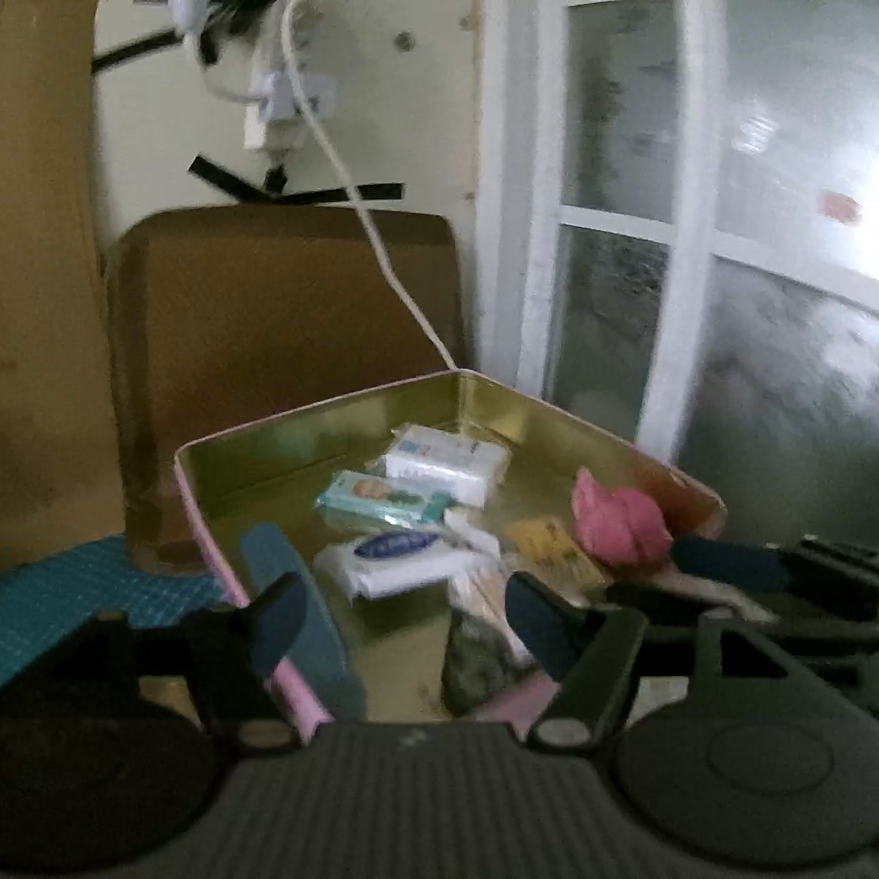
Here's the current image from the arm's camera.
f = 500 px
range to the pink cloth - 33.3 centimetres.
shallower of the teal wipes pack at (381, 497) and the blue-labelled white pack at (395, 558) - The blue-labelled white pack.
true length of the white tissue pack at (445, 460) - 9.9 centimetres.
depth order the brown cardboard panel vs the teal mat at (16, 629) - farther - The brown cardboard panel.
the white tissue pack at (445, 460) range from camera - 42.1 centimetres.
